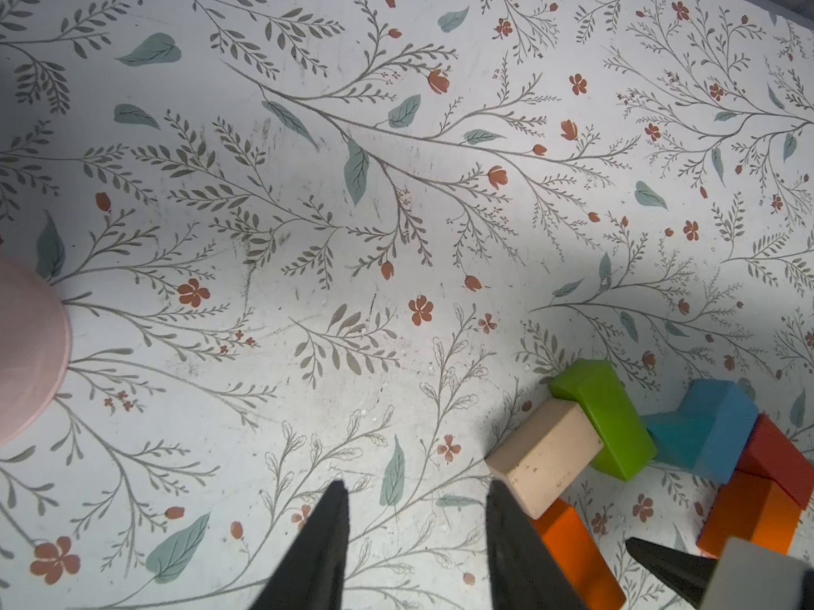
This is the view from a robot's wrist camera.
Prompt: How far must I push the gripper forward so the fingertips line up with the green block located at (587, 383)? Answer in cm. Round it. Number only.
Response: 11

Prompt: How far ahead of the fingertips is the red cube located at (772, 458), measured along the gripper's pointing direction? Answer in cm. Round it. Number only.
Response: 11

Prompt: For alignment with the red cube located at (772, 458), what lateral step should the arm take? Answer in cm. Round it. Number only. Use signs: + is right.
Response: 24

Prompt: Could you estimate how far the tan block located at (553, 444) is from the fingertips of the gripper? Answer in cm. Round it. Number only.
Response: 14

Prompt: How much left-right adjustment before the fingers are lined up with the green block located at (587, 383)? Answer in cm. Round it. Number only. Count right as positive.
Response: 10

